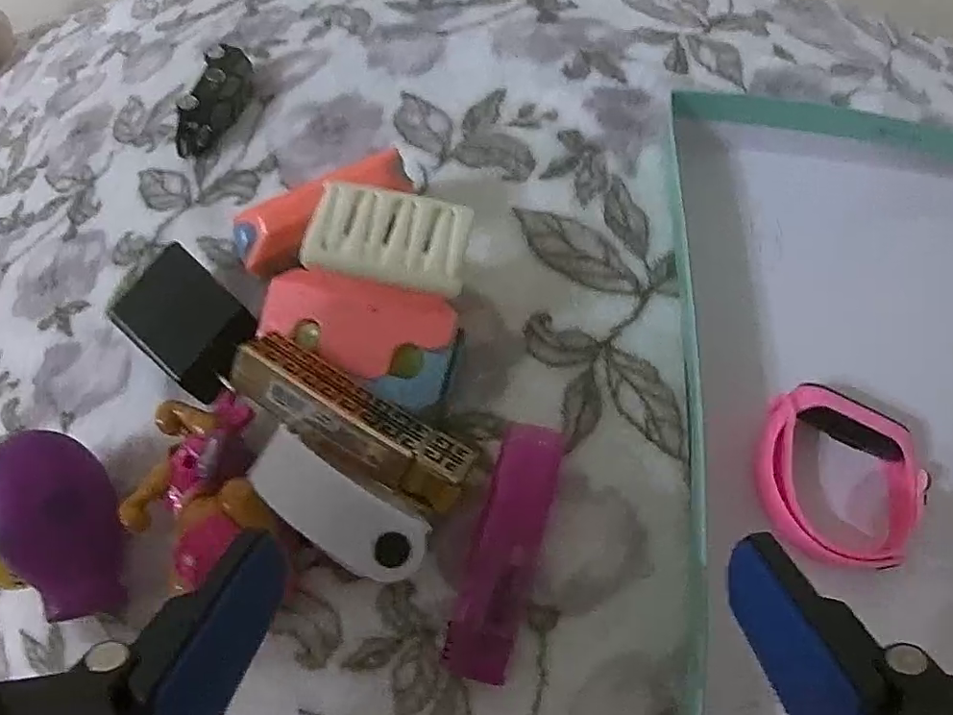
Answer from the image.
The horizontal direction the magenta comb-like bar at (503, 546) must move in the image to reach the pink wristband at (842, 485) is right.
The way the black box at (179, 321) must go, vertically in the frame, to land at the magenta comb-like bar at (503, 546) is down.
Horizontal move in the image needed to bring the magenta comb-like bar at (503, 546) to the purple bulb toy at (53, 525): left.
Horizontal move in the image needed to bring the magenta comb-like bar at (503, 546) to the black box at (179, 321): left.
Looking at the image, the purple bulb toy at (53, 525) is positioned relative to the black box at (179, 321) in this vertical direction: down.
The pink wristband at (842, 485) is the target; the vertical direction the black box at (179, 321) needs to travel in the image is down.
